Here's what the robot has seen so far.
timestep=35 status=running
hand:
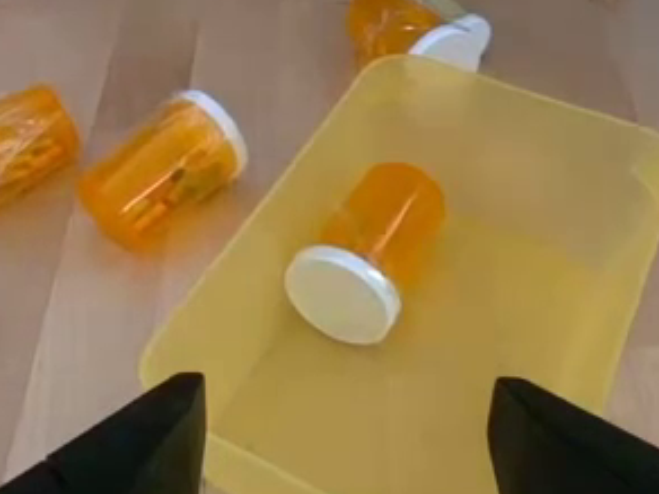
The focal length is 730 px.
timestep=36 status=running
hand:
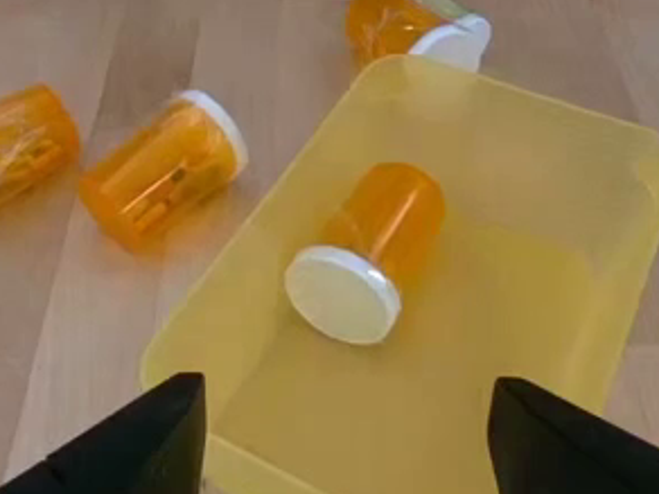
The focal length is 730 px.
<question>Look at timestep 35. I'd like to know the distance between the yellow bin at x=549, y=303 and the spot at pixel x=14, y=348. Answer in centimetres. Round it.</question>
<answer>22</answer>
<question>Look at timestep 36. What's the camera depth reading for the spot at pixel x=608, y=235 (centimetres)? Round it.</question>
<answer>31</answer>
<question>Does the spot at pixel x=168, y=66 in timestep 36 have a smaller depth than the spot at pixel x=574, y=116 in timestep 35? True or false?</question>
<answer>False</answer>
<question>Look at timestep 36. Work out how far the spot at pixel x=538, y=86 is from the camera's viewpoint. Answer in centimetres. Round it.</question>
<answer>41</answer>
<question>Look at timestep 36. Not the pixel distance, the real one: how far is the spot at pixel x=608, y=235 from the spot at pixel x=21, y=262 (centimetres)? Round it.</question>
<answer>26</answer>
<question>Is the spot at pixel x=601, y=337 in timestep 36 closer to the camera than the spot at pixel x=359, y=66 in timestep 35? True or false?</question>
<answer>True</answer>
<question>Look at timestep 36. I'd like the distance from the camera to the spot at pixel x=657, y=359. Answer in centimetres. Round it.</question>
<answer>30</answer>
